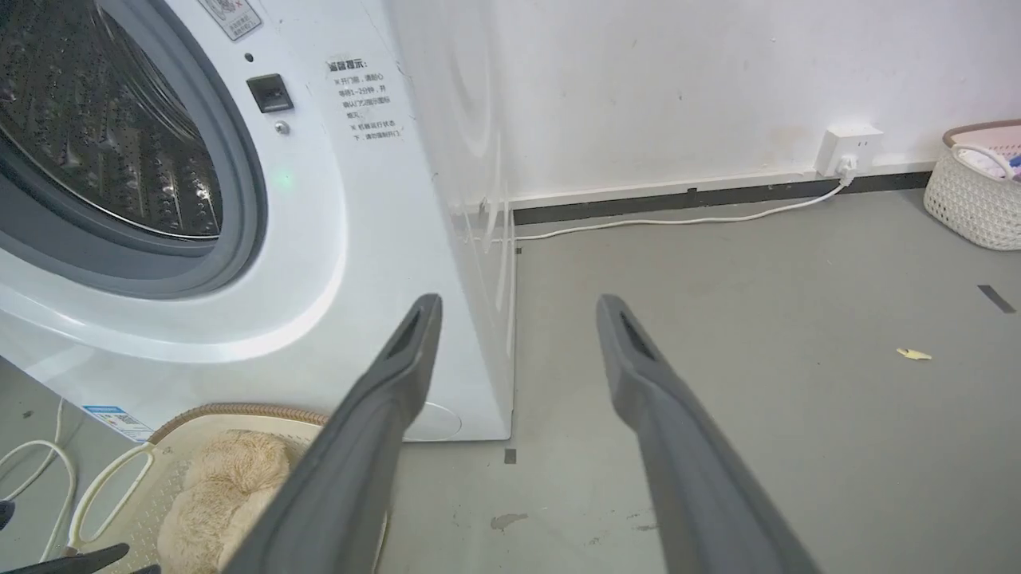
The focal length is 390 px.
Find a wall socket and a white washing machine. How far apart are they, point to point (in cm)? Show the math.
Wall socket: pixel (849, 140), depth ≈ 73.4 cm
White washing machine: pixel (253, 170), depth ≈ 28.8 cm
Gap in the image plane ≈ 87.6 cm
Depth gap = 73.4 − 28.8 = 44.6 cm
Distance = √(gap in the image plane² + depth gap²) = √(87.6² + 44.6²) = 98.3 cm
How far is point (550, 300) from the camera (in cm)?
74.3
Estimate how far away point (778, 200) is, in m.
0.830
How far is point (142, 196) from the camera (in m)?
0.441
